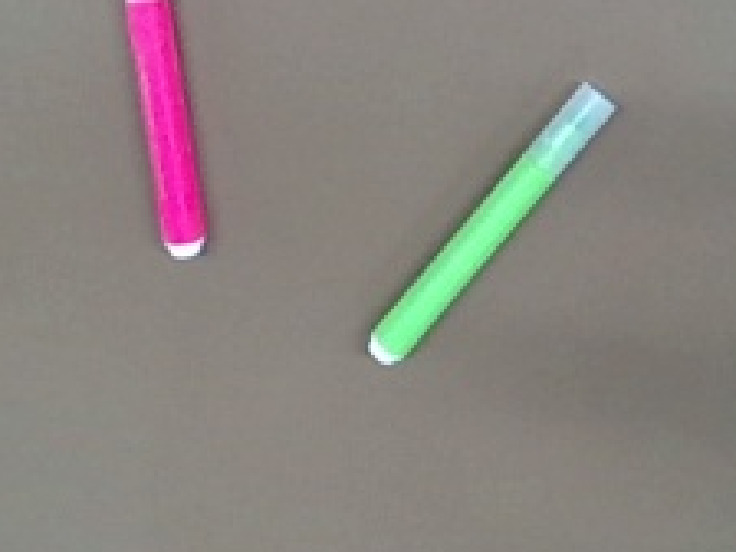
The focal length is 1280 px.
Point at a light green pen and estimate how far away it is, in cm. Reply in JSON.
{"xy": [494, 228], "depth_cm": 47.5}
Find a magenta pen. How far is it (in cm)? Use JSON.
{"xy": [162, 87], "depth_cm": 46.6}
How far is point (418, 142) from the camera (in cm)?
47.8
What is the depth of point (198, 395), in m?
0.508
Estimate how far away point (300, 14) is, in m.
0.466
